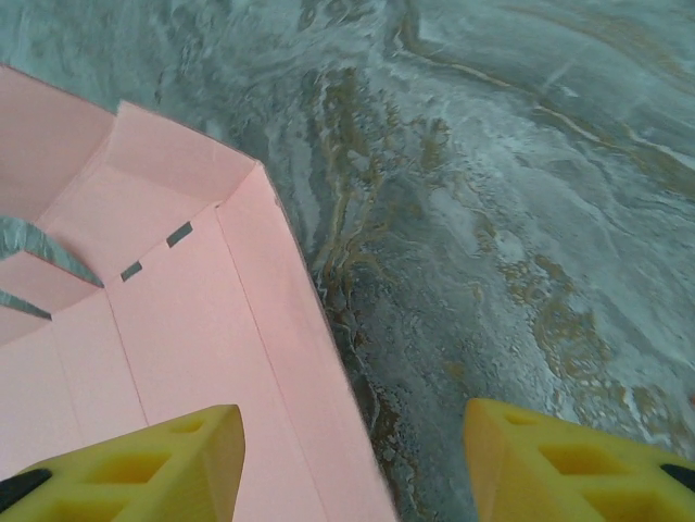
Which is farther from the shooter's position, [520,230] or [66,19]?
[66,19]

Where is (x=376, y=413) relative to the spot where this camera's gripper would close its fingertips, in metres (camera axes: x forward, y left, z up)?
(0.111, -0.012, -0.038)

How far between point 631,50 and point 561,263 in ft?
0.387

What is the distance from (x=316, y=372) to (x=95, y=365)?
0.151 meters

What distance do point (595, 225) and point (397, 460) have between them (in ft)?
0.473

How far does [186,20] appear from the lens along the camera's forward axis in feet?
0.990

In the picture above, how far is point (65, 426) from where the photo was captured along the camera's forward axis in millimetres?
233

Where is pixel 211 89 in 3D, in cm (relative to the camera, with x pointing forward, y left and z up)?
(28.0, 9.2, 11.4)

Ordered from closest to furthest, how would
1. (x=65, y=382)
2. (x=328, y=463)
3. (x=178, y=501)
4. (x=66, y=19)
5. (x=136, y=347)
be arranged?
(x=178, y=501) < (x=328, y=463) < (x=136, y=347) < (x=65, y=382) < (x=66, y=19)

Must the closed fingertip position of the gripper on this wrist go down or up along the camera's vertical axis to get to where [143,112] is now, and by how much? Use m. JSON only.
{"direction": "up", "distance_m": 0.082}

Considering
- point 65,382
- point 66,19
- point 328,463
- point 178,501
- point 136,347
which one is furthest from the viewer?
point 66,19

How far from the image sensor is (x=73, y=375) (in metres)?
0.233

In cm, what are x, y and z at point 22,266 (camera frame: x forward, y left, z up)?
(20.3, 15.8, -0.3)

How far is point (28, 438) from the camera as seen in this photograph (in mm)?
239

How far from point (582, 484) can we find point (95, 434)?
0.805ft

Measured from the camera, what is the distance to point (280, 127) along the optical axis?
0.848ft

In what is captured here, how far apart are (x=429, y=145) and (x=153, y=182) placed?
140 millimetres

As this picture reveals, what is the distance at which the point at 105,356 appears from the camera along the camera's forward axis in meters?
0.225

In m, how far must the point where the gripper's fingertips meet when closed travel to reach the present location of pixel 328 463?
0.067

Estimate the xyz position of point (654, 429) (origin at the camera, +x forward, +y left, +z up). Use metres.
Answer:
(0.174, -0.127, -0.069)

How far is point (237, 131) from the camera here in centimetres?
26.6

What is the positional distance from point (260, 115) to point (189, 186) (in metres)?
0.117

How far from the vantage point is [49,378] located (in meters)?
0.238

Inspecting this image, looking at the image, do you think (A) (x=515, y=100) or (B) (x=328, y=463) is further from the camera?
(A) (x=515, y=100)

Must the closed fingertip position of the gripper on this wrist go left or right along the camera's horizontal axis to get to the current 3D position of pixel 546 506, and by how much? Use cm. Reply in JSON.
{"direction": "right", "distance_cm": 2.6}

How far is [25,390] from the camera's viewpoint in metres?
0.242

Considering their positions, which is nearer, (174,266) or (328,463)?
(328,463)
